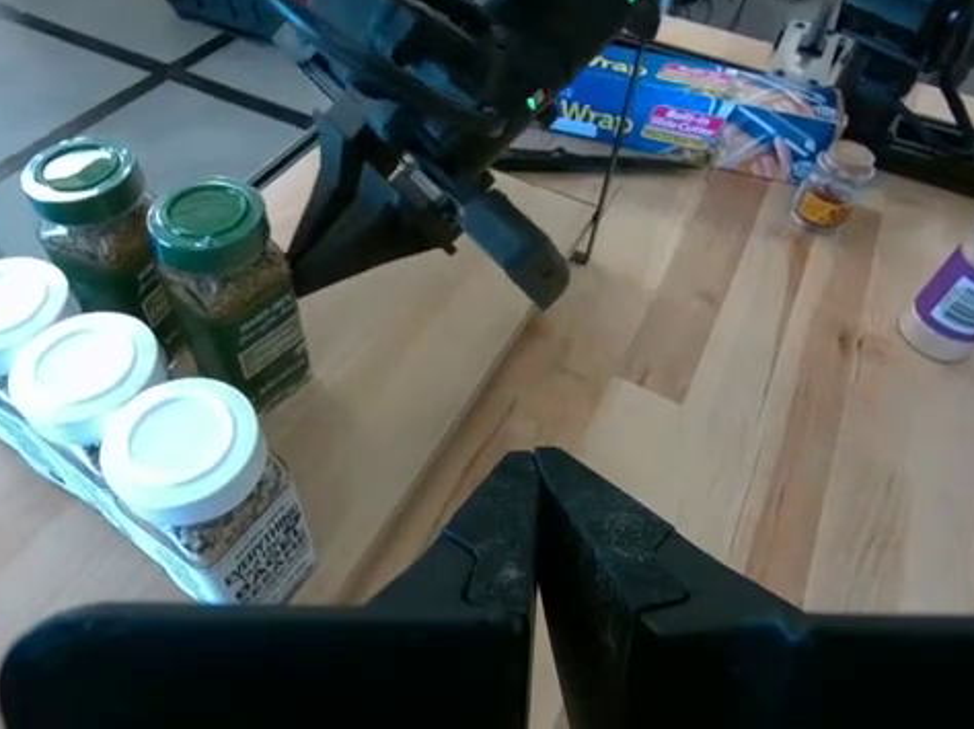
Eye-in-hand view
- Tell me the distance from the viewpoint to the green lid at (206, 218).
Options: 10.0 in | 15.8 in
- 10.0 in
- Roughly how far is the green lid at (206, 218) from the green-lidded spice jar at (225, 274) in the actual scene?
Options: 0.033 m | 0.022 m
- 0.022 m
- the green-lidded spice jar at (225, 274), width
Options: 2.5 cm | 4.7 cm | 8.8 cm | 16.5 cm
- 4.7 cm
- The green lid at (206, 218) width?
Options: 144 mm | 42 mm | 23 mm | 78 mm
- 42 mm
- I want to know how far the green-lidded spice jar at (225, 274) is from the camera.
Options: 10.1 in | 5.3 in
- 10.1 in
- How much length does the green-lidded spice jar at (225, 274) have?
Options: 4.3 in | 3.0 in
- 4.3 in
